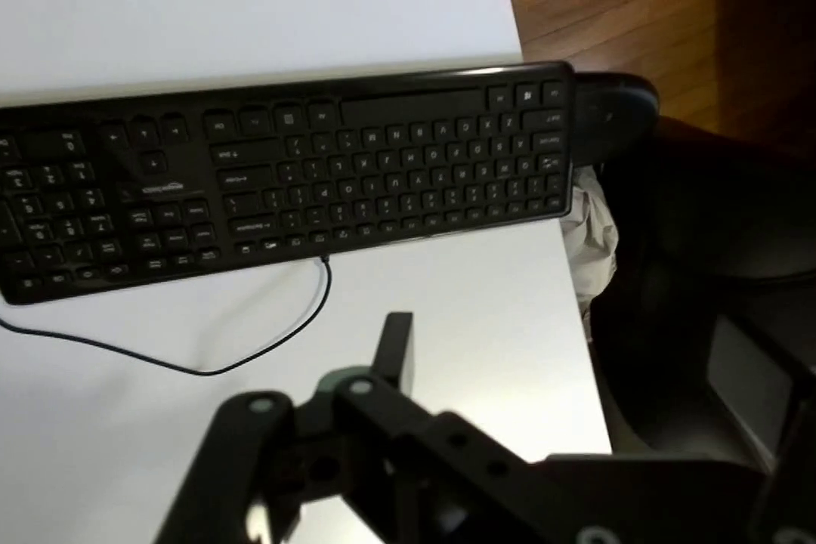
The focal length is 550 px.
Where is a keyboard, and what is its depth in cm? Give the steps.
Position in the image: (140, 190)
Endpoints: (264, 86), (281, 260)
Span in pixels = √((281 - 264)² + (260 - 86)²) = 175 px
Actual span ≈ 13.4 cm
Distance from the camera = focal length · actual span / span in pixels = 550 · 13.4 / 175 = 42.1 cm
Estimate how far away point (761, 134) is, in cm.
148.9
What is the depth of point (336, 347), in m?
0.525
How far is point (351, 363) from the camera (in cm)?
53.9
